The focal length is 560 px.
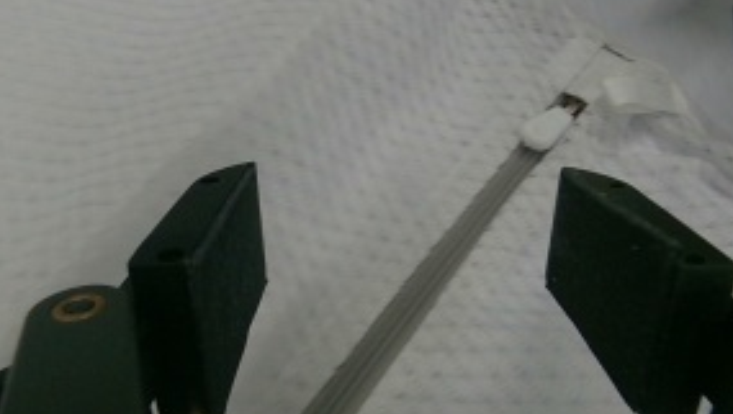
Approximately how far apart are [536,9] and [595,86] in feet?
0.125

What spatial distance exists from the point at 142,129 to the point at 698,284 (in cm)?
14.4

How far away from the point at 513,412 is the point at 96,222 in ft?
0.385

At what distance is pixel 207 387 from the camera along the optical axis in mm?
79

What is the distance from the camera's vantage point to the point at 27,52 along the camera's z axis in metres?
0.169

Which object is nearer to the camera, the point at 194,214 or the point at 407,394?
the point at 194,214

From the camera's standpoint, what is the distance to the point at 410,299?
14.8cm

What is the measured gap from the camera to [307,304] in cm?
14.3

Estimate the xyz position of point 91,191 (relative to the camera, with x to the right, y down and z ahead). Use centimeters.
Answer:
(-7.4, -0.4, 15.1)

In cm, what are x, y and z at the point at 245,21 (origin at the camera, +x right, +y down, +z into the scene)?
(-3.9, -6.0, 18.3)

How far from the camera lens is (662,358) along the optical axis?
0.248ft

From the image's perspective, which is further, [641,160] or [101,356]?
[641,160]

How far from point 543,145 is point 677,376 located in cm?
10.9

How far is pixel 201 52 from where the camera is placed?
176 millimetres

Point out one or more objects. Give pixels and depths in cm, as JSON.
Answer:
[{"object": "grey zipper", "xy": [410, 309], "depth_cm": 14.6}]

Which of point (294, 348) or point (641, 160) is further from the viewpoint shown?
point (641, 160)

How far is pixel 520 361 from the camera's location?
143mm

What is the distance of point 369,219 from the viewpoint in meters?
0.155
